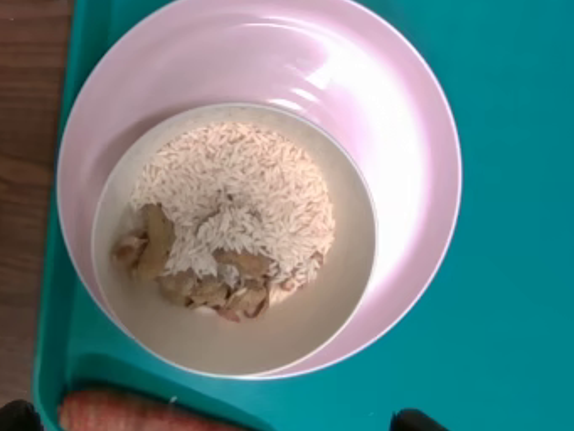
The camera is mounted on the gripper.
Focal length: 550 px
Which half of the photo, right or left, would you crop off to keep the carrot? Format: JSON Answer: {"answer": "right"}
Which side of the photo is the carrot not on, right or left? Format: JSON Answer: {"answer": "right"}
